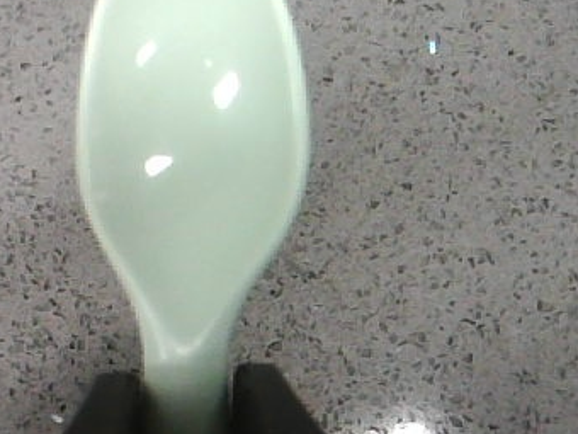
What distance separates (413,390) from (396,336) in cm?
1.5

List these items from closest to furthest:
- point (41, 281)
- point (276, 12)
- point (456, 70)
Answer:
1. point (276, 12)
2. point (41, 281)
3. point (456, 70)

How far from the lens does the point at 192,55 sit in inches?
4.32

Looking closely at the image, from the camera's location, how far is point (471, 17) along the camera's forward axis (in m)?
0.268

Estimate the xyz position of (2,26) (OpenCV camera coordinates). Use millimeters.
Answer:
(-90, -60, 258)

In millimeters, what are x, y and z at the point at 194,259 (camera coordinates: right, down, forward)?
(-13, 6, 112)

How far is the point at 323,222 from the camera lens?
0.251 metres

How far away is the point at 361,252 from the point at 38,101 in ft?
0.356

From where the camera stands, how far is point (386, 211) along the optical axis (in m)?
0.253

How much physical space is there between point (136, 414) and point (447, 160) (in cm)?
17.0

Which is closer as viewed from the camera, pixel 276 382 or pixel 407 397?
pixel 276 382

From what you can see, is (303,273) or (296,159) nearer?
(296,159)

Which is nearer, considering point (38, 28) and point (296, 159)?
point (296, 159)

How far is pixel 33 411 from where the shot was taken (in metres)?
0.232

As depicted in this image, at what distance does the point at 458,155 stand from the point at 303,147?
0.503ft

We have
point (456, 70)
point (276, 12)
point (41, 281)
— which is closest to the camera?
point (276, 12)

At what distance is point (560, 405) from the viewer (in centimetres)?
24.3

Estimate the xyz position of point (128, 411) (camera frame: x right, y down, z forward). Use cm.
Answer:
(-1.9, 2.4, 10.1)

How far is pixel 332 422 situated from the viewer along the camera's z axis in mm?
238

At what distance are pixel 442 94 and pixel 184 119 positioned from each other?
0.539 feet

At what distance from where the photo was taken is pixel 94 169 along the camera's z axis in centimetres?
11.4

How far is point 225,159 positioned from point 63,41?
16.7 cm

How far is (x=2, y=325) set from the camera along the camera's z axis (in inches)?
9.33
